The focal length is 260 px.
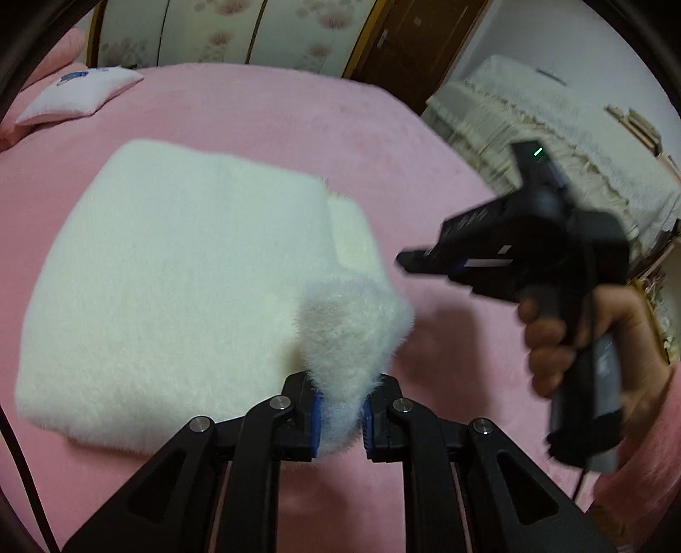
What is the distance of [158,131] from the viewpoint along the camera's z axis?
18.70 inches

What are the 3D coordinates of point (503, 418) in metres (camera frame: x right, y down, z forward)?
(0.253, 0.201, 0.312)

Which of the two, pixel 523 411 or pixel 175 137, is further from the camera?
pixel 175 137

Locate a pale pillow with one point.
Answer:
[81,96]

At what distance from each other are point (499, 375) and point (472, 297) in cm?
14.4

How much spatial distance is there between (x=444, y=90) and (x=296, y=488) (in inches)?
83.90

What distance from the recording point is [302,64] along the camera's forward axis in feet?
4.70

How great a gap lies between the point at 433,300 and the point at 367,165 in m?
0.38

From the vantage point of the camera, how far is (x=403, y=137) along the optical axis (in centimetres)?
76.6

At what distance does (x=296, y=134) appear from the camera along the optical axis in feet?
1.92

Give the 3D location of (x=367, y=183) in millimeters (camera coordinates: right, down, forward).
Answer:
(61, -224, 530)

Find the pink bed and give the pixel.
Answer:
[277, 111]

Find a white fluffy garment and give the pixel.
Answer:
[170,277]

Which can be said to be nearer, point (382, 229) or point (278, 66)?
point (382, 229)

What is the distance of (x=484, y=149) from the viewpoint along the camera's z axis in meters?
1.13

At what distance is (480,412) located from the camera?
1.011ft

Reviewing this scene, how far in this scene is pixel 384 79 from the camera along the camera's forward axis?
2.02 metres

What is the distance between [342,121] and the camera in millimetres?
720

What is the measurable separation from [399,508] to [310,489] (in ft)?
0.35

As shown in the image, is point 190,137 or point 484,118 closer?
point 190,137
